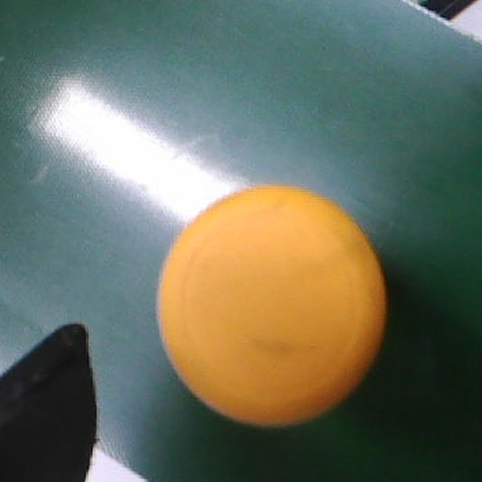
The TCP must translate sideways to align with the yellow button, by 5 millimeters to the left.
For the fingers to point right at the yellow button, the wrist-cam view says move up.
